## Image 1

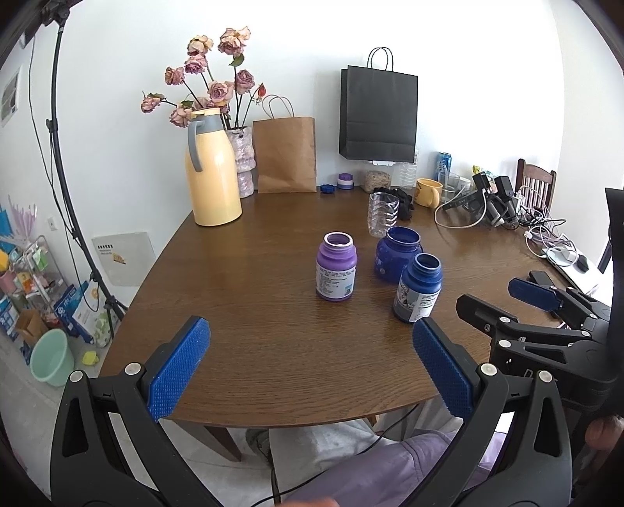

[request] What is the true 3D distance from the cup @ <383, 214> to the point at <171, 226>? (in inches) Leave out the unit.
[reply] 30.0
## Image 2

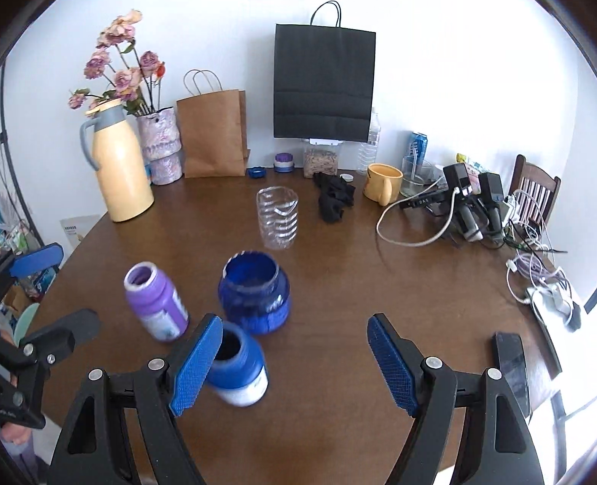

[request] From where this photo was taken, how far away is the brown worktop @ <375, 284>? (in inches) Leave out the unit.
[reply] 13.1
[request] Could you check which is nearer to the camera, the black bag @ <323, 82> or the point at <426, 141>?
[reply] black bag @ <323, 82>
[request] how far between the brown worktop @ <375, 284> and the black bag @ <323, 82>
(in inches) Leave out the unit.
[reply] 17.9
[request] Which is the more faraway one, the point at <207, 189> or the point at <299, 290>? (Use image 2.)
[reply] point at <207, 189>
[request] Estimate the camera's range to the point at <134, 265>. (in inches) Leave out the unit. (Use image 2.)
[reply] 13.7
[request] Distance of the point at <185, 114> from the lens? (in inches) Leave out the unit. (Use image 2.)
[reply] 20.7
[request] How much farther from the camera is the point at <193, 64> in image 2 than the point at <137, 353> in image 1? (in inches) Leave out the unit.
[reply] 7.9
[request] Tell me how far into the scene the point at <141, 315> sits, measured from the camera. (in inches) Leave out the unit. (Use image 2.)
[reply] 8.0
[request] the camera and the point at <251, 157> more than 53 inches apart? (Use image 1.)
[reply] no
